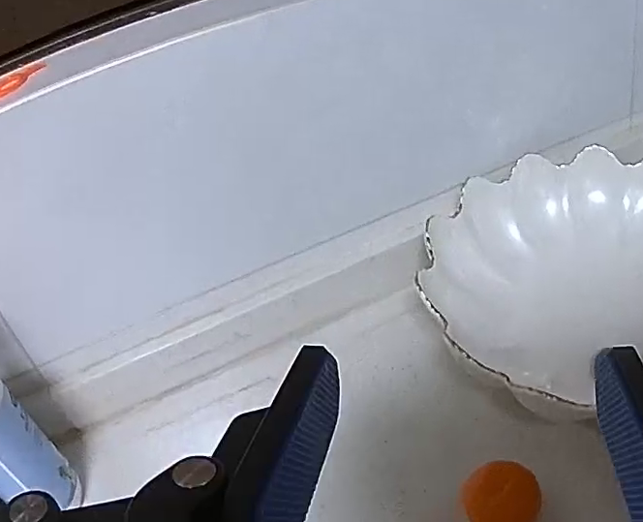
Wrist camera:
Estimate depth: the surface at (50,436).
Roughly 17.3 in.

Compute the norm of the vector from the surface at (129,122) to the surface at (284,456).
Approximately 12.4 in.

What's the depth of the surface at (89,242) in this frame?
About 15.4 in from the camera.

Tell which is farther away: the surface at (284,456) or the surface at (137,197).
The surface at (137,197) is deeper.

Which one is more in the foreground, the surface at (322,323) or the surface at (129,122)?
The surface at (129,122) is nearer the lens.

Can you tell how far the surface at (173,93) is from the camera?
I'd estimate 14.2 in.

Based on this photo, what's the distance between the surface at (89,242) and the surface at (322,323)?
They're about 7.7 in apart.

